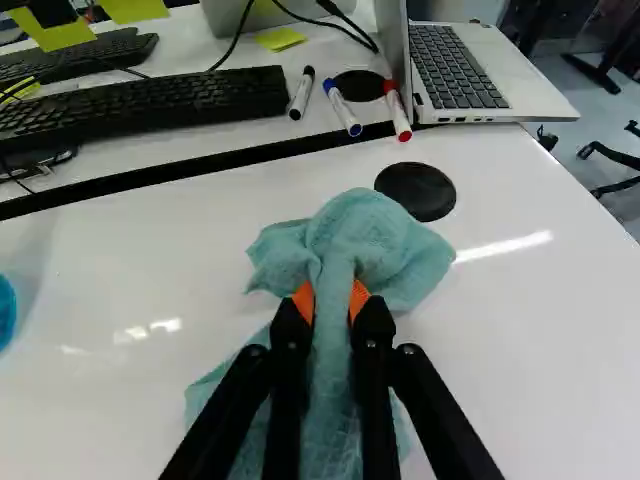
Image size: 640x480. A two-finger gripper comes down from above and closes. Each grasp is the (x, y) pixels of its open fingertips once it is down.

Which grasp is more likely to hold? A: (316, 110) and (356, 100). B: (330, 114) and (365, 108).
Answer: A

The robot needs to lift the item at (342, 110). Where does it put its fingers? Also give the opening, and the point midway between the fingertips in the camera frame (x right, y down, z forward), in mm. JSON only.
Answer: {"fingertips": [[325, 116], [353, 102]], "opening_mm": 49, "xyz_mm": [15, -196, 334]}

